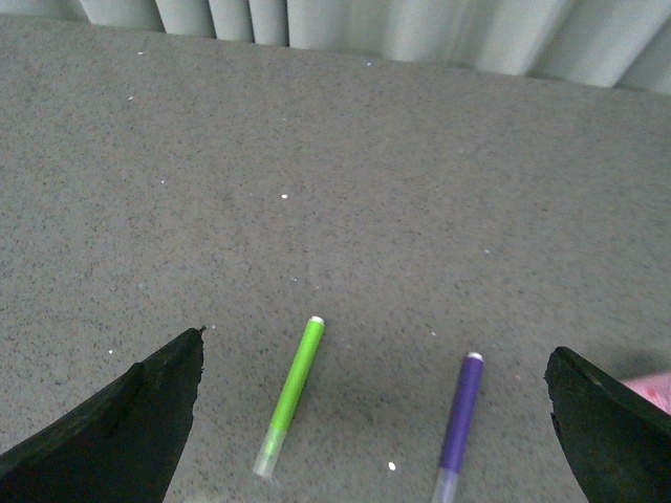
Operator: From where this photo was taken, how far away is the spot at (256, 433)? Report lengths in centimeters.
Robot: 33.3
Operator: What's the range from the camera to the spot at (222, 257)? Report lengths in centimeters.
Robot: 40.6
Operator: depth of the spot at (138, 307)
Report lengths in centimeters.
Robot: 37.9
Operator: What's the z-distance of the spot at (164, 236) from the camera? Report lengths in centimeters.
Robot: 41.4
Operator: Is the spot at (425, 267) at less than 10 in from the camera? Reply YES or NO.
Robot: NO
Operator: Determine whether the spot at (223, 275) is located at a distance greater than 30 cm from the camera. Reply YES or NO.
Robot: YES
